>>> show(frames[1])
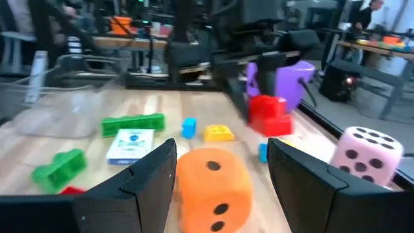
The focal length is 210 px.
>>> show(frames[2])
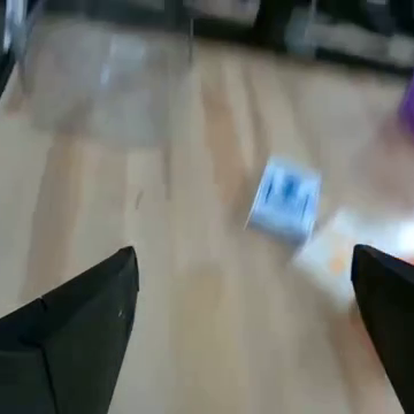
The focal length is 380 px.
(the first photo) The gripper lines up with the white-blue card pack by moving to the left.
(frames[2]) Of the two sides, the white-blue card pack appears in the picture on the right.
